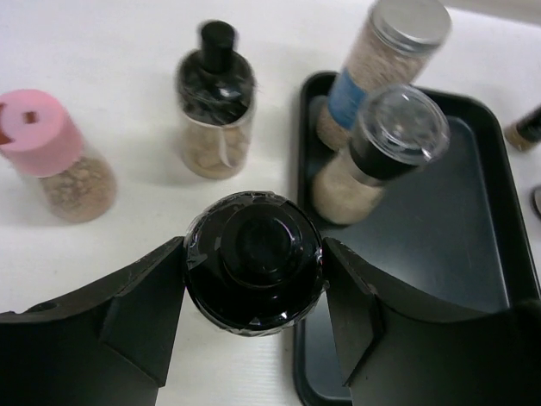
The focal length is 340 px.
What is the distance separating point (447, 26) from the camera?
0.24 metres

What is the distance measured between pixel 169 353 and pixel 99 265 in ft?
0.63

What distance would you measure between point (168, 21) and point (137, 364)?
1.342ft

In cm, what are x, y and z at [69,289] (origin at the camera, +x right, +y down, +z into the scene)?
(-16.4, 7.0, 26.8)

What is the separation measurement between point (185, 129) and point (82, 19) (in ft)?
0.77

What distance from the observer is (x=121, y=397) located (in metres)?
0.08

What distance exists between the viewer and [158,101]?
351 mm

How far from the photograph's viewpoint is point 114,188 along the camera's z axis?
30.2 centimetres

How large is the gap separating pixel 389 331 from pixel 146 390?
7.5cm

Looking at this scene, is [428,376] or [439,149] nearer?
[428,376]

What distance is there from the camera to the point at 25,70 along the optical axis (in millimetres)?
338

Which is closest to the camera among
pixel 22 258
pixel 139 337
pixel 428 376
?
pixel 428 376

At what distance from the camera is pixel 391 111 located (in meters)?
0.22

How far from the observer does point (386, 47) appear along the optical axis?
0.800ft

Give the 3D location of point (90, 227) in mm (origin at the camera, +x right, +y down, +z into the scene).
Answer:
(-157, 21, 290)

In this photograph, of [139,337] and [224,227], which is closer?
[139,337]

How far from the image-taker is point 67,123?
0.21 metres

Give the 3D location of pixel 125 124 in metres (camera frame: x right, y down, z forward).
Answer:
(-0.145, -0.079, 0.334)

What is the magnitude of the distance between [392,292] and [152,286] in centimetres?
7.0

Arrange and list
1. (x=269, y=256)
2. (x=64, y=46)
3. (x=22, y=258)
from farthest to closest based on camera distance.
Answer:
(x=64, y=46) → (x=22, y=258) → (x=269, y=256)

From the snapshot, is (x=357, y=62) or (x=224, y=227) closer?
(x=224, y=227)

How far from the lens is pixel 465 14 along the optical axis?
50.7 centimetres

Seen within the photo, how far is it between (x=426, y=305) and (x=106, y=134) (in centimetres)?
33.2
